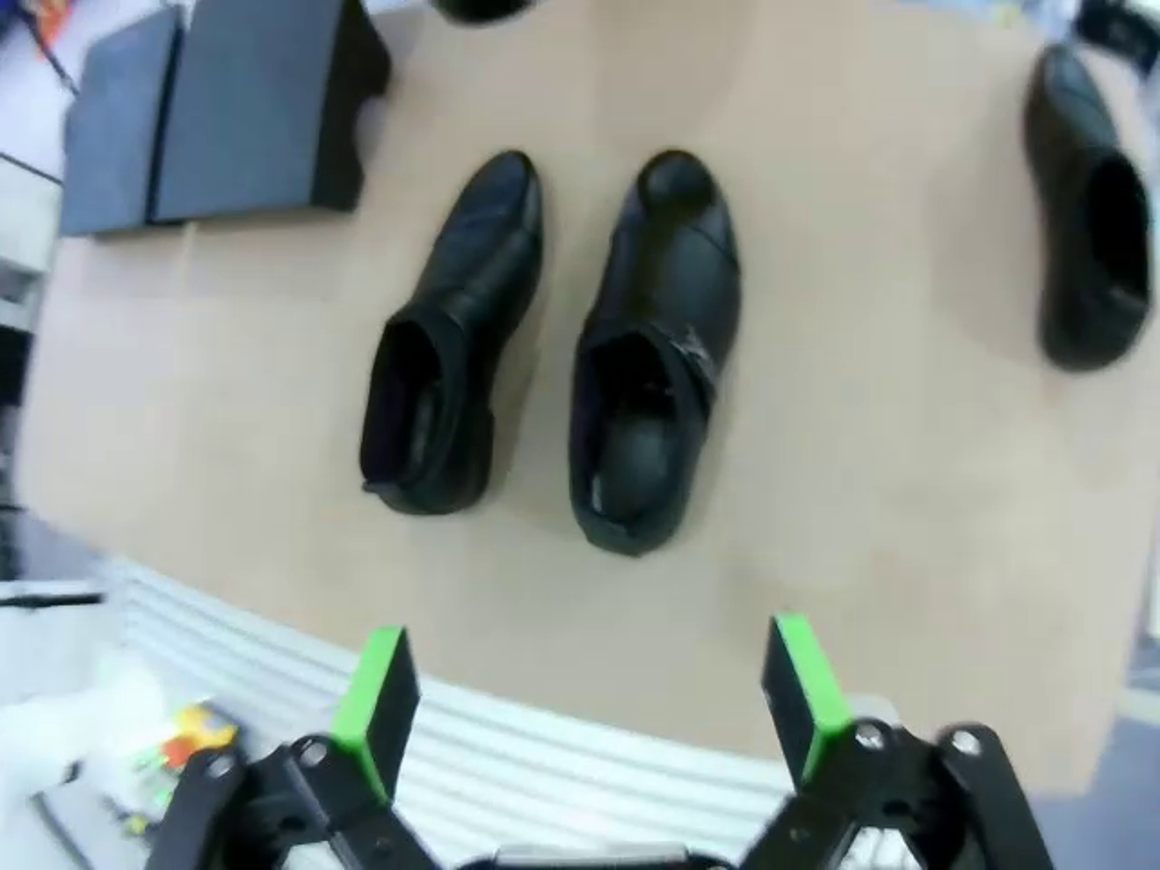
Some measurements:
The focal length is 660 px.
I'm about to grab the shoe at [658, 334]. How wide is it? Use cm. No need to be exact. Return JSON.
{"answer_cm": 8}
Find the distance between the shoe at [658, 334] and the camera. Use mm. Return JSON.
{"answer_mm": 342}
